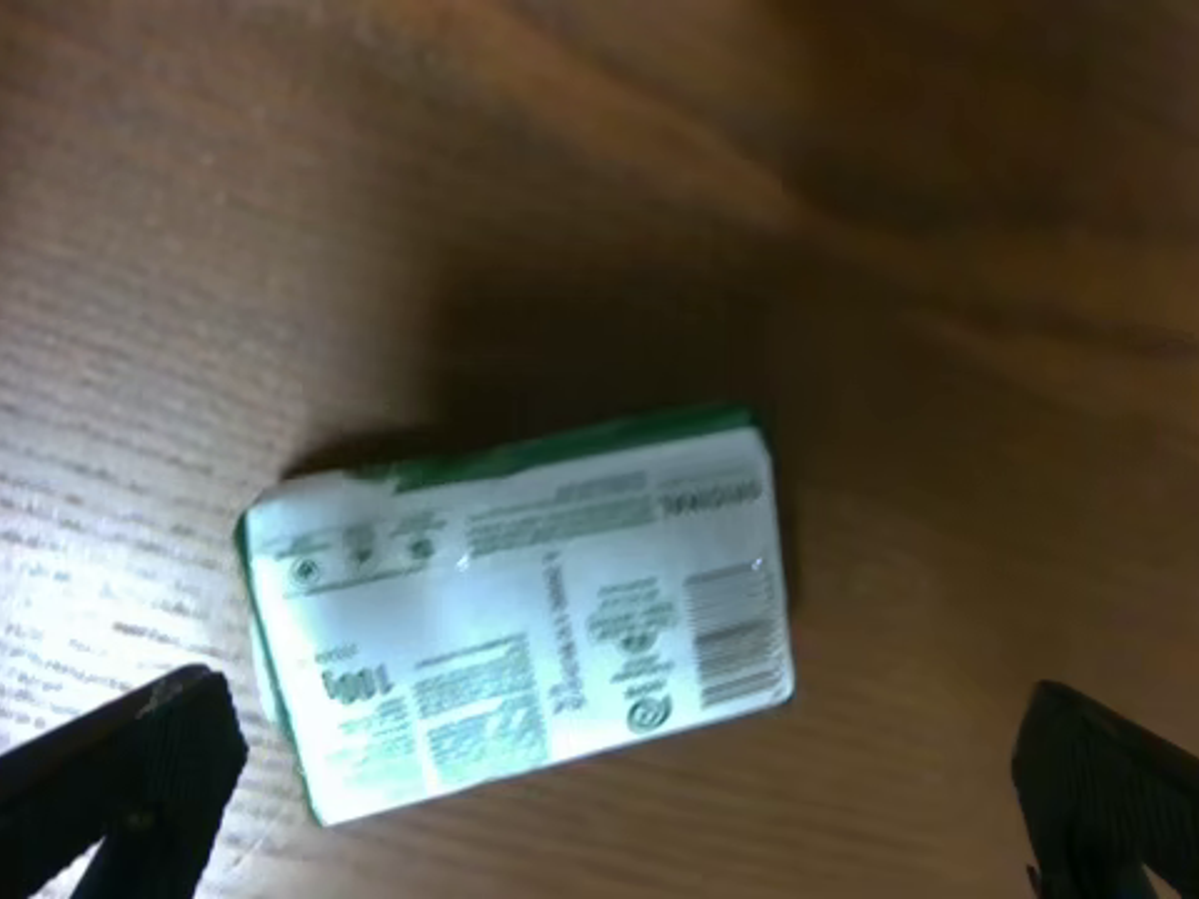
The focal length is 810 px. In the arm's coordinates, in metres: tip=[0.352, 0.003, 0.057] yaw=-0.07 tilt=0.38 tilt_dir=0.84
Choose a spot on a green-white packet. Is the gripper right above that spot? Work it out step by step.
Green-white packet: pixel (518, 613)
Spot straight below the gripper: (555, 621)
Gap right in the image: about -0.006 m
Gap up in the image: about 0.002 m
Image right, in the arm's axes = (cos(yaw), sin(yaw)) = (cos(-0.07), sin(-0.07)) = (0.998, -0.070)
Image up, in the arm's axes = (-sin(yaw), cos(yaw)) = (0.070, 0.998)
Move = gap right * image right + gap up * image up = -0.006 * (0.998, -0.070) + 0.002 * (0.070, 0.998) = (-0.006, 0.002) m
Goal = tip + move = (0.352, 0.003) + (-0.006, 0.002) = (0.346, 0.005) m
Distance to move = sqrt((-0.006)^2 + 0.002^2) = 0.006 m
Lined up (within 0.02 m)? 0.006 < 0.02, so yes
